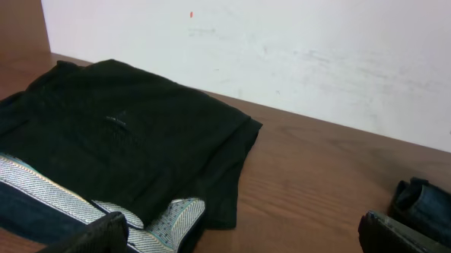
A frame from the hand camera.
Relative to my fingers, the navy-blue denim-like cloth seen at (31, 219) is on my left.
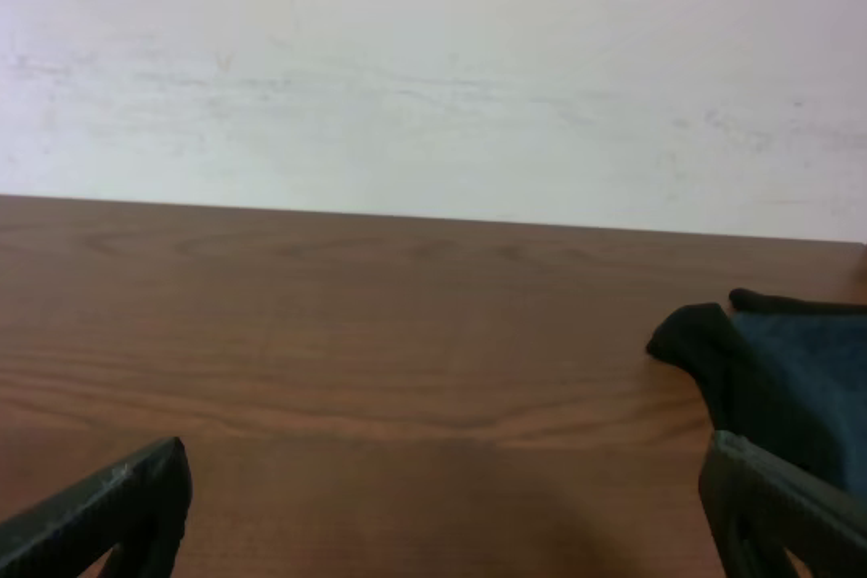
Relative to my fingers, the navy-blue denim-like cloth seen at (856, 363) is on my right.
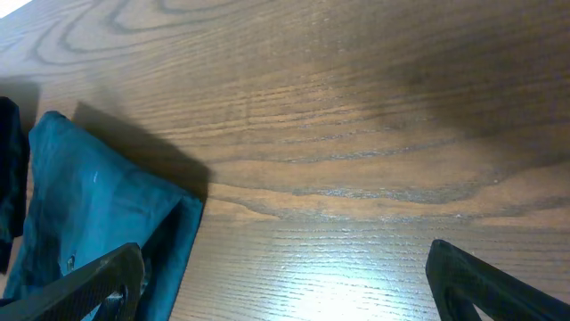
Relative to my fingers, the navy cloth seen at (103, 206) is on my left.
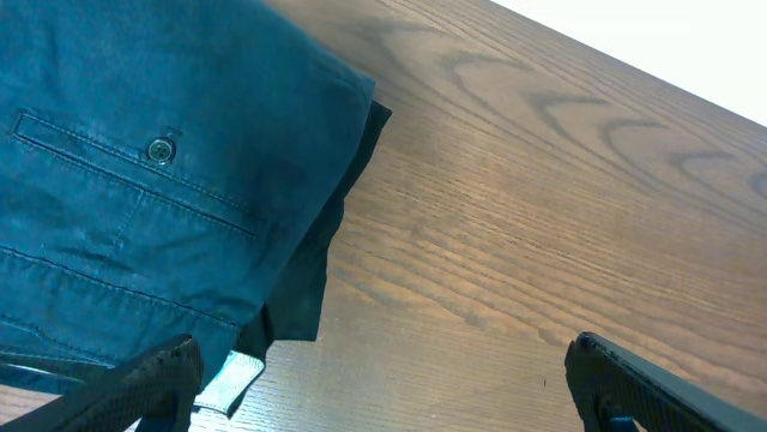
Relative to my fingers, the navy cloth seen at (185, 114) is on my left.
